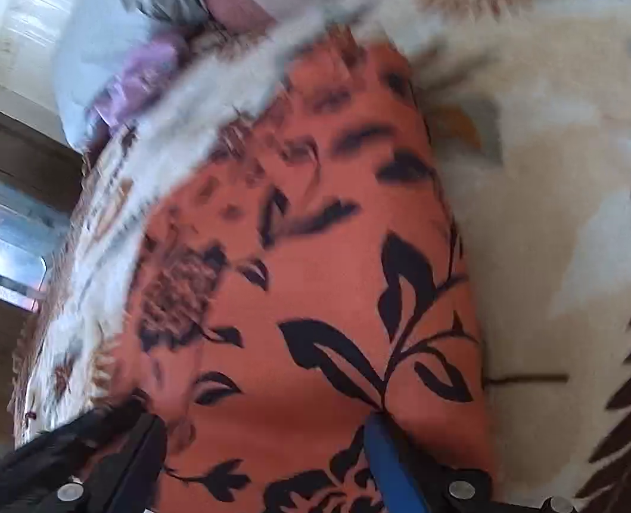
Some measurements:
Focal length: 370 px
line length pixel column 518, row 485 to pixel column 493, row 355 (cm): 5.2
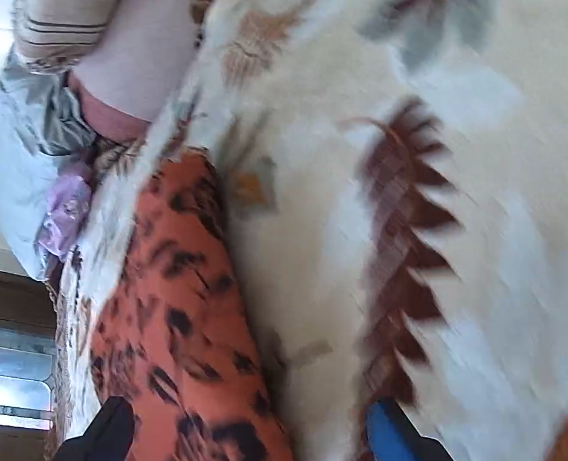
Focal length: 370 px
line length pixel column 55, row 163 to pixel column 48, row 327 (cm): 78.6
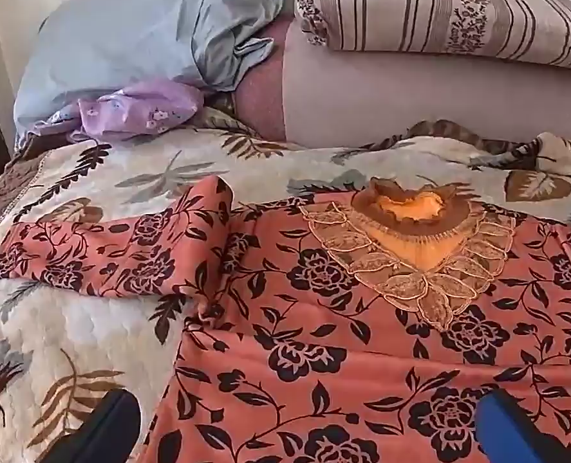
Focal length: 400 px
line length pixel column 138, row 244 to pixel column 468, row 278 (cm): 37.8
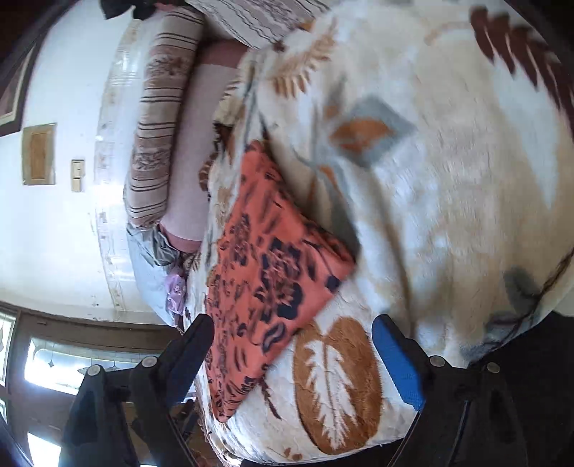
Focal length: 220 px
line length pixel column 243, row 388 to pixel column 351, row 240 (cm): 23.7
